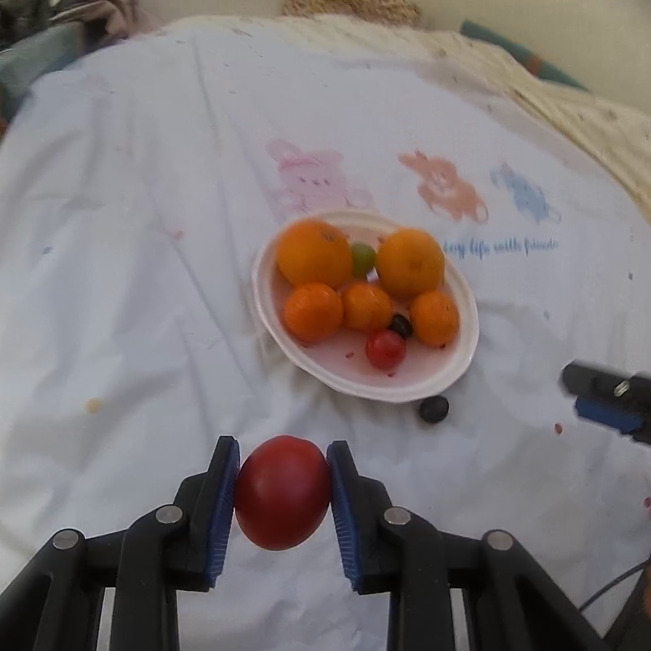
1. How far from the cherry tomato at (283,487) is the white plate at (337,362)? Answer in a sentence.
The white plate at (337,362) and the cherry tomato at (283,487) are 17.4 centimeters apart.
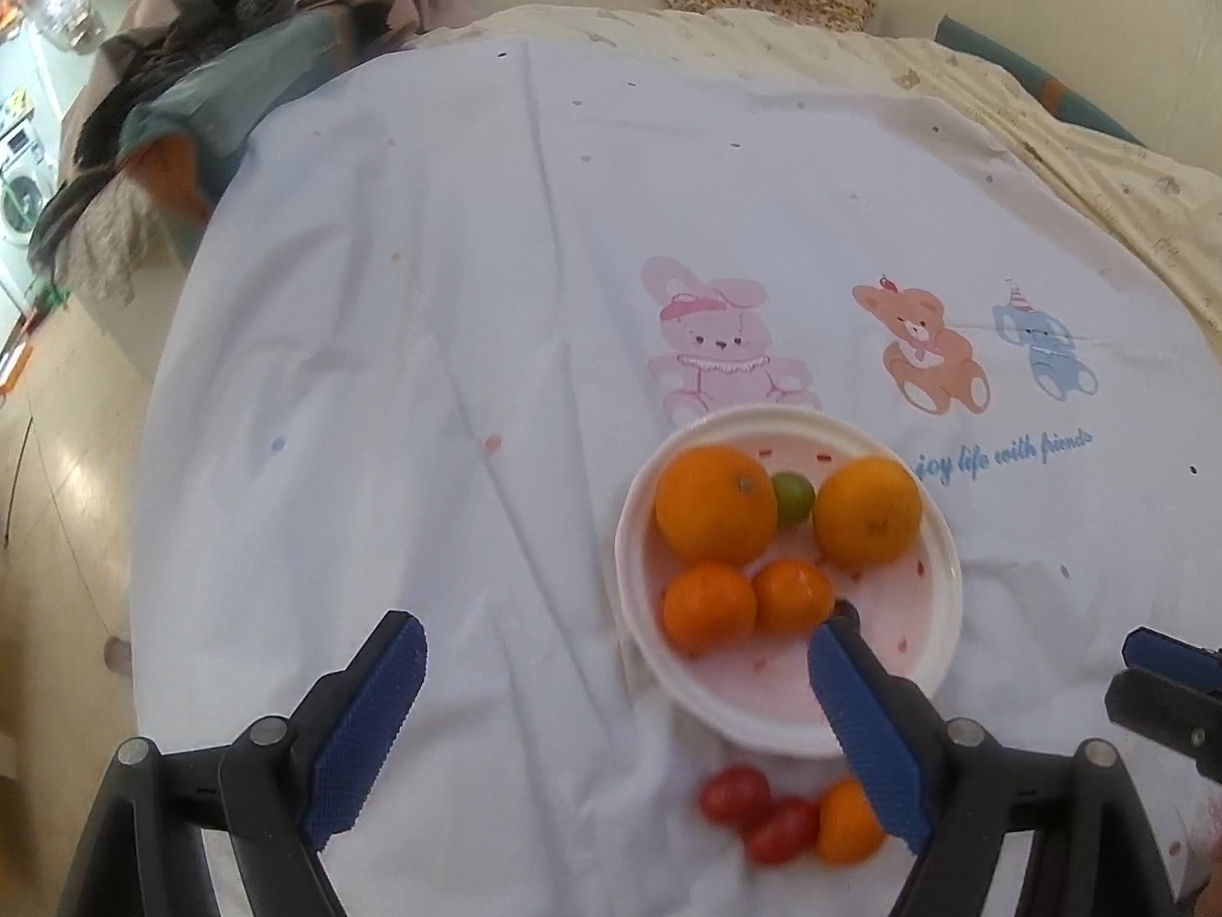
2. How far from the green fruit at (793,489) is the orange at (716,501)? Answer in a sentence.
The orange at (716,501) and the green fruit at (793,489) are 6.3 centimeters apart.
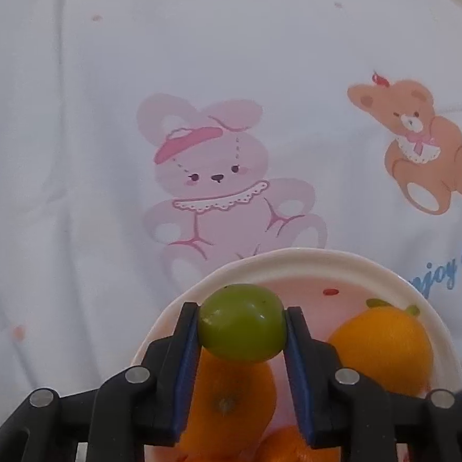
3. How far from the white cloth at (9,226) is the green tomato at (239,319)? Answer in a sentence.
The green tomato at (239,319) and the white cloth at (9,226) are 18.1 centimeters apart.
